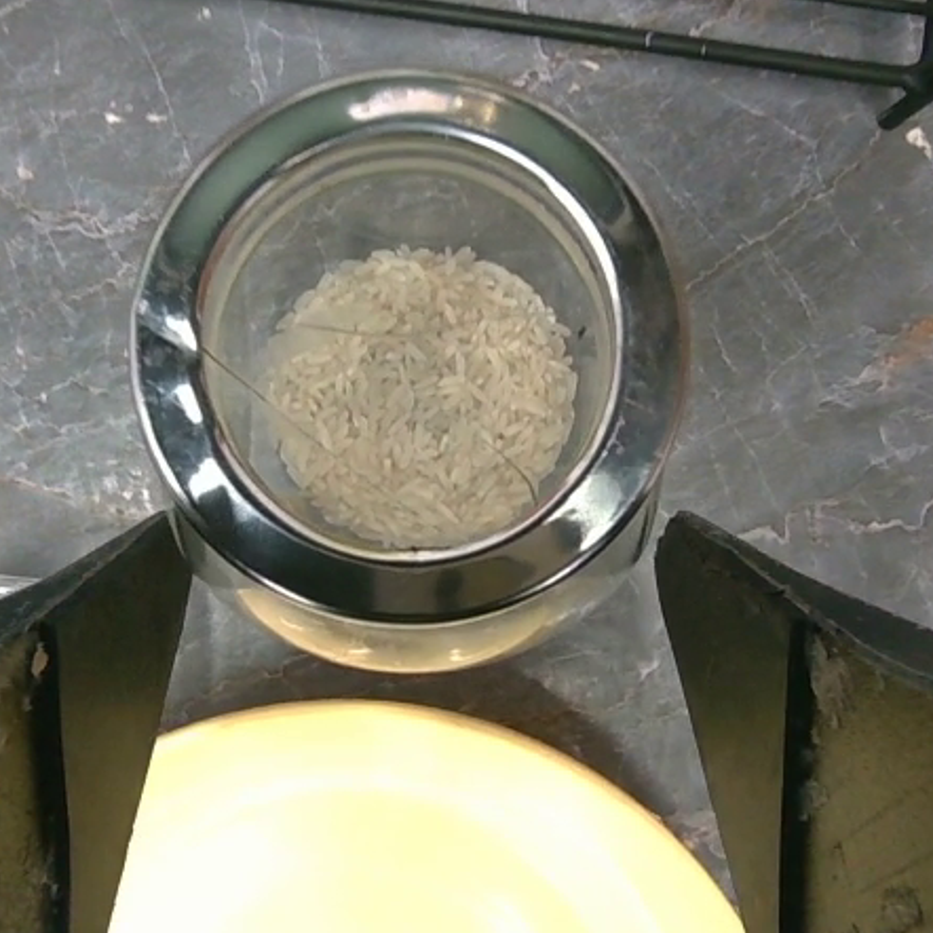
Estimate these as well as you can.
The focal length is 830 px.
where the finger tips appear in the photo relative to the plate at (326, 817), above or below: Above
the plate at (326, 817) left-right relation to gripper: Left
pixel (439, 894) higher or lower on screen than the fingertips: Lower
